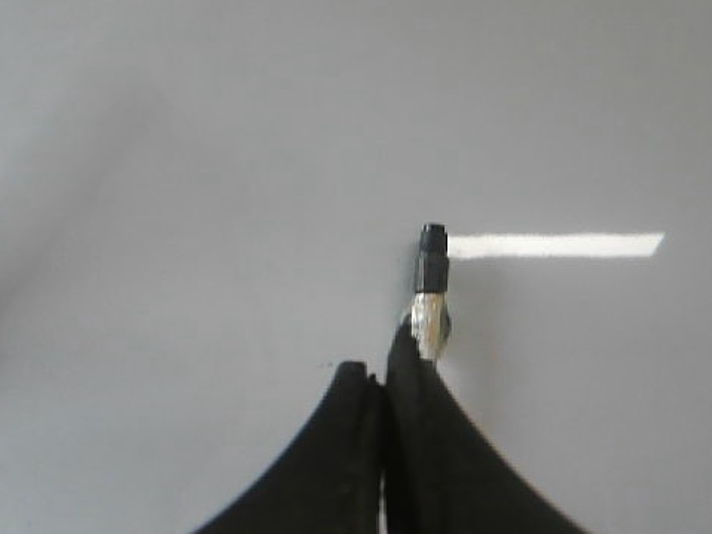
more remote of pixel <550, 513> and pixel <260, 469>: pixel <260, 469>
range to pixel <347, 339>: 17.2 in
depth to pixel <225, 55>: 17.3 in
